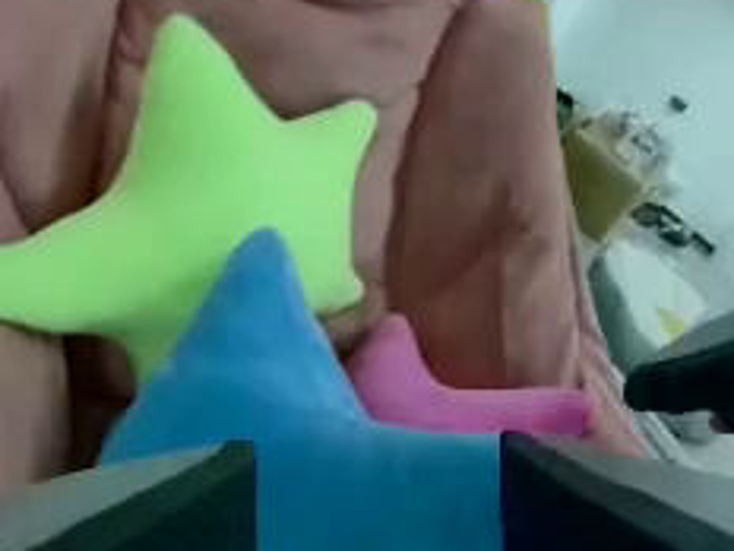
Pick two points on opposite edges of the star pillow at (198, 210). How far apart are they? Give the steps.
True size ≈ 21.2 cm
Endpoints: (130, 353), (255, 94)
Apparent size = sqrt((255 - 130)^2 + (353 - 94)^2) = 288 px
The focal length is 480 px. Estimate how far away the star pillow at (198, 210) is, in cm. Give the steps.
Distance = focal length * true size / apparent size = 480 * 21.2 / 288 = 35.3 cm
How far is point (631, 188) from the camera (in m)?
2.606
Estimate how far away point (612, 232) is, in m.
2.786
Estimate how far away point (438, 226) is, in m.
0.539
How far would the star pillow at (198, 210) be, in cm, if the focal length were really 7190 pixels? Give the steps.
Distance = focal length * true size / apparent size = 7190 * 21.2 / 288 = 529.3 cm
